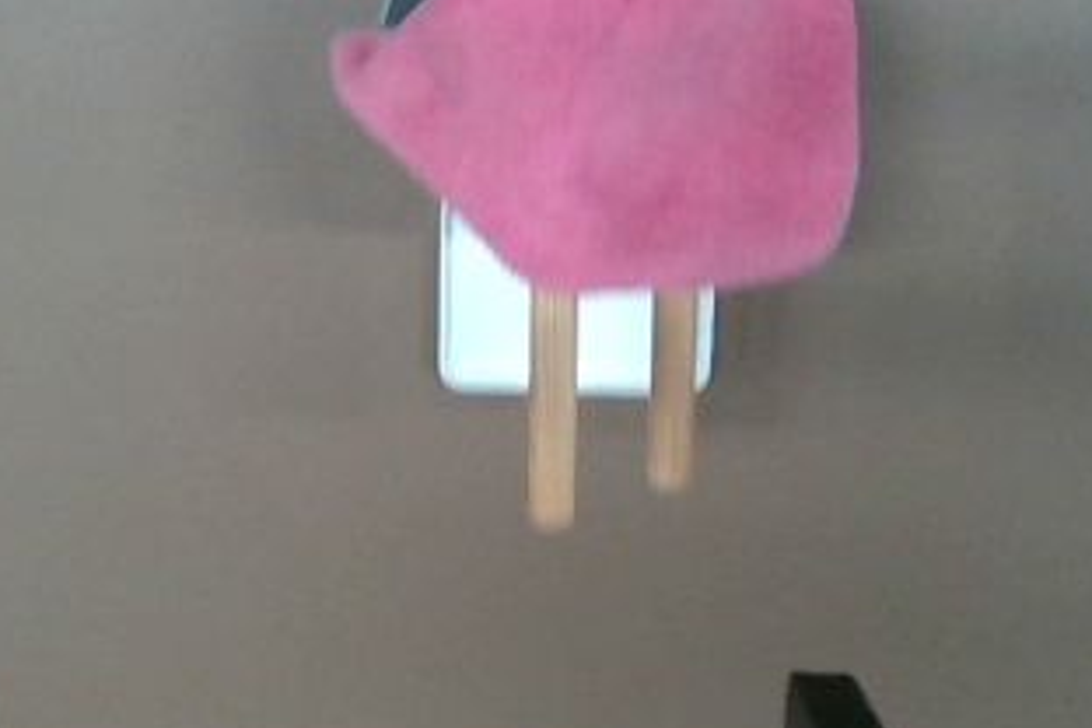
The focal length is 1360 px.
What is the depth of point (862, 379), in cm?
53.7
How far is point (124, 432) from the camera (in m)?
0.548
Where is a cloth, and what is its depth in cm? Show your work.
Pixel: (621, 96)
Opposite edges: (441, 196), (852, 25)
Size in the image = √((852 − 441)² + (196 − 25)²) = 445 px
Physical size ≈ 13.6 cm
Distance from the camera = focal length × physical size / size in the image = 1360 × 13.6 / 445 = 41.6 cm
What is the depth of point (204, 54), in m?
0.514
